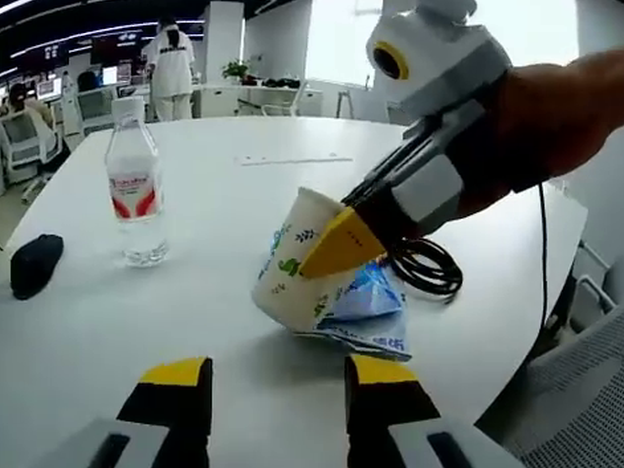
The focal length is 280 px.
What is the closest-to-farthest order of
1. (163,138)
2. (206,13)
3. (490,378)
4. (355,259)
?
(355,259)
(490,378)
(163,138)
(206,13)

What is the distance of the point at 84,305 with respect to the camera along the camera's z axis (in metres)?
0.198

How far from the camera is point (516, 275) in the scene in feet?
1.175

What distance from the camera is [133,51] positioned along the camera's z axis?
2215mm

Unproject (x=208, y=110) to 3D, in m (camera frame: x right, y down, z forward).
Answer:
(-1.189, -1.472, 2.921)

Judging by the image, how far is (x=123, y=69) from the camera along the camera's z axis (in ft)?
7.480

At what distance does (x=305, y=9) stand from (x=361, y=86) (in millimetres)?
2226

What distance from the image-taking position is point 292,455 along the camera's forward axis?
0.140m

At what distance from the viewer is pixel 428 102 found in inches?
5.52

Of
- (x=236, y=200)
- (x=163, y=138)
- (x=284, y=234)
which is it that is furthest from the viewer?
(x=163, y=138)

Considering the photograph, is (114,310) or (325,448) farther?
(114,310)

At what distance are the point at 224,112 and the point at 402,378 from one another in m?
3.527

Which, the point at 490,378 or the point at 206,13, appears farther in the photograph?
the point at 206,13

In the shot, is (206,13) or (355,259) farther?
(206,13)

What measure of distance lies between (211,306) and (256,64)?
6.954 metres

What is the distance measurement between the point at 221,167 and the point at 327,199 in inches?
17.32

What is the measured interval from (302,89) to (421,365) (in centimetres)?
343.7

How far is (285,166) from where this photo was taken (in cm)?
58.0

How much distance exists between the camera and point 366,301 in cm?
22.6

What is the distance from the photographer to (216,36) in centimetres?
468.5

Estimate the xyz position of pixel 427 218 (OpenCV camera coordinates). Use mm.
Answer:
(54, -7, 123)

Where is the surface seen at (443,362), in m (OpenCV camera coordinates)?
(0.124, 0.117, 0.219)

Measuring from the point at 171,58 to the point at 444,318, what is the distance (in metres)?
2.929
